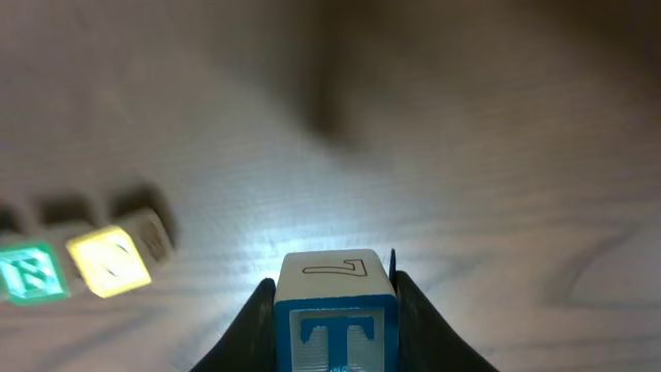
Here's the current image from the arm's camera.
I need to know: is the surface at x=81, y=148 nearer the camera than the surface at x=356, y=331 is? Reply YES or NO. NO
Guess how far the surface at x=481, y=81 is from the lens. 175mm
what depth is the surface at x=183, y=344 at 205mm
